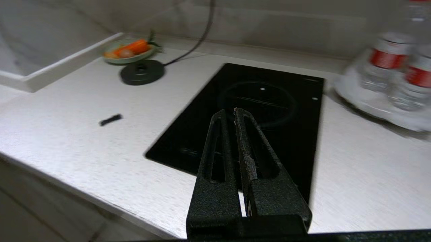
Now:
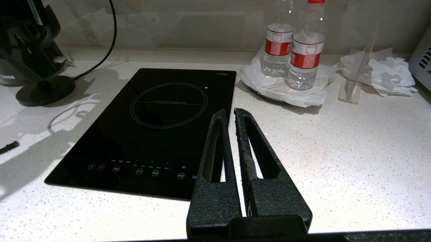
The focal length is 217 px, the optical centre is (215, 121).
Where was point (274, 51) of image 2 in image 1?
[383, 63]
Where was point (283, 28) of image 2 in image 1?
[401, 38]
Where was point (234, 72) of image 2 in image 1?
[322, 80]
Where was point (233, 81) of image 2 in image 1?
[320, 88]
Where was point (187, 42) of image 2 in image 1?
[275, 42]
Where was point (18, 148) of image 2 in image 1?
[121, 120]
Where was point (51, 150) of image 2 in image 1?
[147, 127]
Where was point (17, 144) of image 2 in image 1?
[120, 117]
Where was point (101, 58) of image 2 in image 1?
[189, 48]
